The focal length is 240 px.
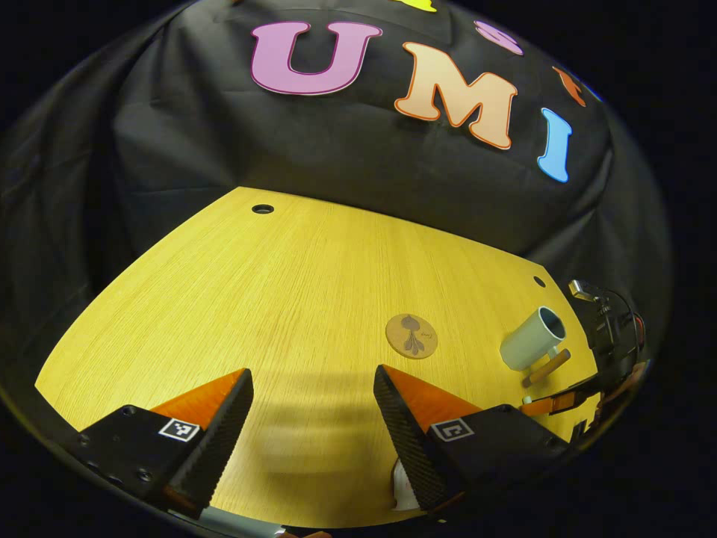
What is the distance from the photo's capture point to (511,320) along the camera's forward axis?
0.429m

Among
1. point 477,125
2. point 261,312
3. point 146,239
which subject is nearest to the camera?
point 261,312

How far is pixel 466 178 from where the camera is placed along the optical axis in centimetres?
56.9

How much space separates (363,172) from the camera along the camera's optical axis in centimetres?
56.7

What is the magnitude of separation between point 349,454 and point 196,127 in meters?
0.803

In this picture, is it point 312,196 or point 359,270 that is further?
point 312,196

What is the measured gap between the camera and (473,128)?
1.564ft

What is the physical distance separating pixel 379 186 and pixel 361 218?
10.9 centimetres

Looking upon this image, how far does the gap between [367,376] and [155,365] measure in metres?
0.247

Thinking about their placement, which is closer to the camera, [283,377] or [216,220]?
[283,377]

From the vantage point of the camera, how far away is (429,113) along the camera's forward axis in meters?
0.459

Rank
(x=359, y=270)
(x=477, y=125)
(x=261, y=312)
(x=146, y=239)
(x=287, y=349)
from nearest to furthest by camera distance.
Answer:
1. (x=287, y=349)
2. (x=261, y=312)
3. (x=359, y=270)
4. (x=477, y=125)
5. (x=146, y=239)

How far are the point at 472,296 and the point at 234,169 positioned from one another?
2.245ft

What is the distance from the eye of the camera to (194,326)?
9.16 inches

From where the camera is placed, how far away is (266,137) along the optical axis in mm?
490

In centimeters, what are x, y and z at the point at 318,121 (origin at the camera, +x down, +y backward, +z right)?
(-40.9, -47.5, -7.8)

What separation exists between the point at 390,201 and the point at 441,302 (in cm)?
34.7

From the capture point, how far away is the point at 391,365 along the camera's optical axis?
0.279 metres

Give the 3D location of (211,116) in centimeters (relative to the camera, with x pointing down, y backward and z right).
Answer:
(-47.0, -41.7, -35.6)

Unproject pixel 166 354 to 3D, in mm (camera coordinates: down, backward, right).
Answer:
(110, -186, -210)

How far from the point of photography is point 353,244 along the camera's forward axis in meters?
0.487

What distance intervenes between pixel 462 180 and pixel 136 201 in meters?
0.943

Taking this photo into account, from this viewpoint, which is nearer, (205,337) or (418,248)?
(205,337)
